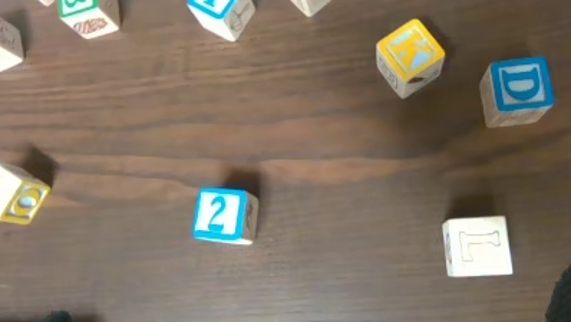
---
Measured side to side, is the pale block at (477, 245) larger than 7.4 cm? nope
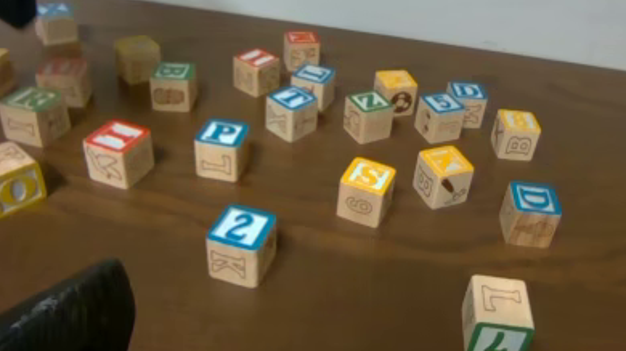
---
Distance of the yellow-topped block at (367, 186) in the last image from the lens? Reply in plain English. 33.3 cm or so.
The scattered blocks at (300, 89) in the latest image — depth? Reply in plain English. It's about 42.1 cm away.
